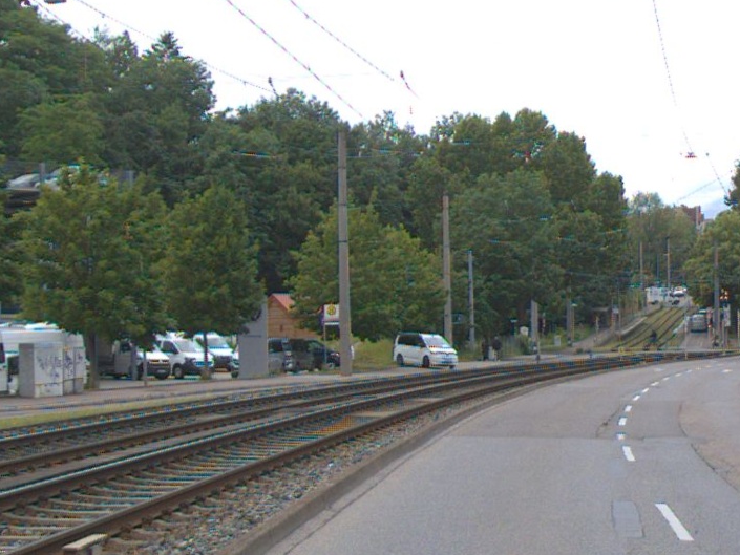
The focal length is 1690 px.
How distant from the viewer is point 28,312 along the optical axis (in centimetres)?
6312

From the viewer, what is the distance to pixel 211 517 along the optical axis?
14.8m

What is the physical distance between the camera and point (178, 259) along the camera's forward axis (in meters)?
72.8

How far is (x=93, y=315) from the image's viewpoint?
60.6 m

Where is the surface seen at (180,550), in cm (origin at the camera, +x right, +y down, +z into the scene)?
(-133, 183, 1207)

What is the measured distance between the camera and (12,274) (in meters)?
51.0

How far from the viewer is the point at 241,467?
21.6 metres

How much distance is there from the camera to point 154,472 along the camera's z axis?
20.4m

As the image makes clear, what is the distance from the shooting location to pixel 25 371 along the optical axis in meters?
52.9

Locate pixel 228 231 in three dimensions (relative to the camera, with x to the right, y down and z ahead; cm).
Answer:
(-595, -184, 7327)

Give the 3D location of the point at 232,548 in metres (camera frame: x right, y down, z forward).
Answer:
(-0.89, 1.69, 11.17)

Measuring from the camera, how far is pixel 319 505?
48.5 ft
